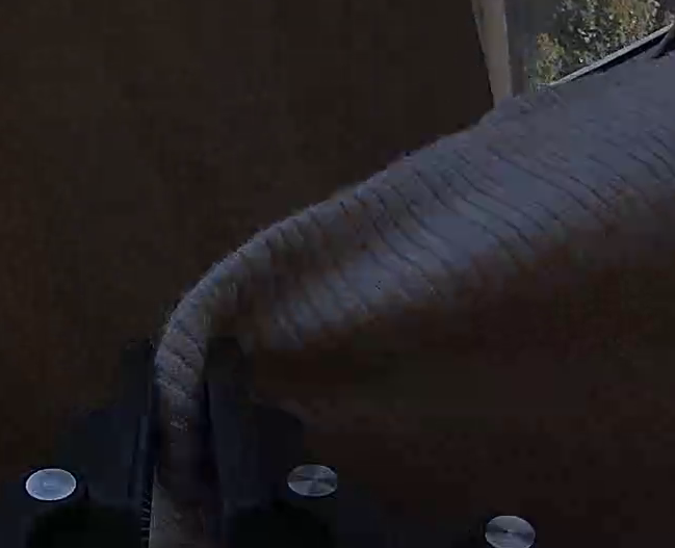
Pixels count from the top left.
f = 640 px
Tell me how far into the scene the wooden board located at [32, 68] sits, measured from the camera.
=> 28.7 cm.
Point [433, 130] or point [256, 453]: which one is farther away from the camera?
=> Point [433, 130].
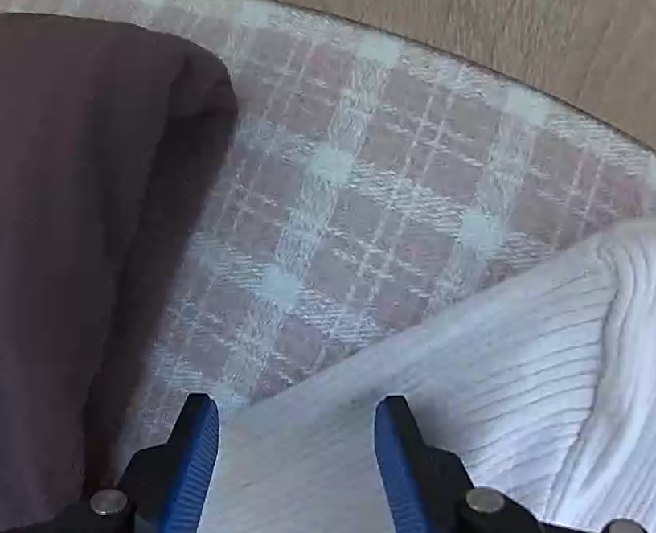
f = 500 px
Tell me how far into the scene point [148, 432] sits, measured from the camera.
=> 13.2 cm.
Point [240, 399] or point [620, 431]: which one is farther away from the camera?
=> Point [240, 399].
